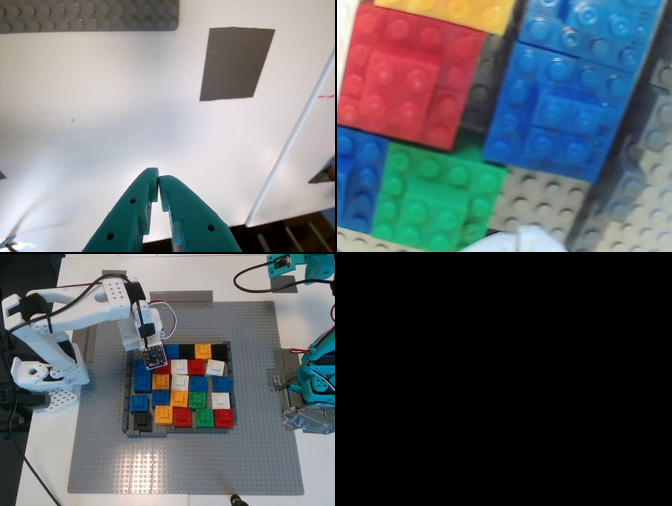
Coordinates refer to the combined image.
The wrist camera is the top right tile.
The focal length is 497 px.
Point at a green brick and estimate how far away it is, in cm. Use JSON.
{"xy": [434, 195], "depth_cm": 12.2}
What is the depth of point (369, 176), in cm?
12.8
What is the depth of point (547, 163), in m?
0.12
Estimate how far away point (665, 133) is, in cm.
12.5
